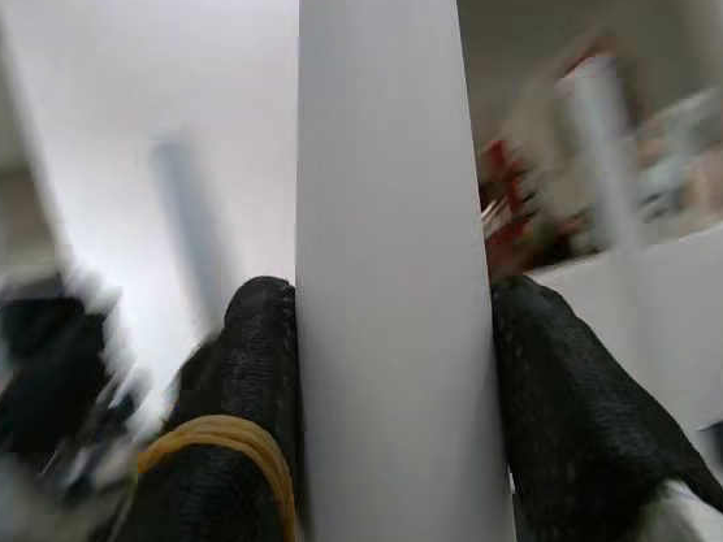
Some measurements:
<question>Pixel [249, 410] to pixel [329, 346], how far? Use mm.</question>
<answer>18 millimetres</answer>
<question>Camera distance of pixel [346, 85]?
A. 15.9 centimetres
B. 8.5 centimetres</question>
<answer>B.</answer>
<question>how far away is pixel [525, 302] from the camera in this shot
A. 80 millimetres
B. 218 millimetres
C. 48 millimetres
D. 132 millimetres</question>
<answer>A.</answer>
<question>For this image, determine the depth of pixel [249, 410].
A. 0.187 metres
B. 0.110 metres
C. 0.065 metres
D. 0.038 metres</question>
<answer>C.</answer>
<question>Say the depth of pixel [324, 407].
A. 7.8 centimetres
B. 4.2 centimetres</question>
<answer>A.</answer>
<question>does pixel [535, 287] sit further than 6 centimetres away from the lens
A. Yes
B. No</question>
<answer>A.</answer>
